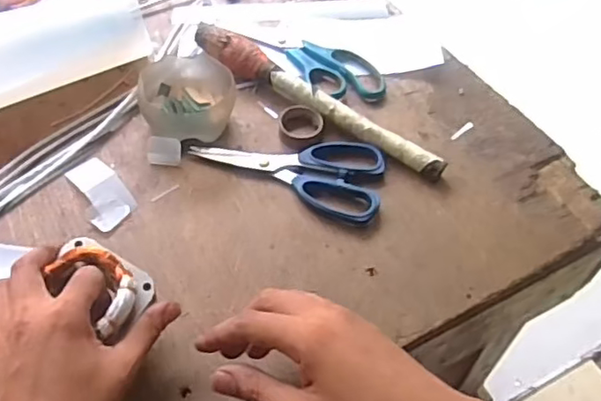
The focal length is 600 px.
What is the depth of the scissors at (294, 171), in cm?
56.2
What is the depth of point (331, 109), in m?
0.585
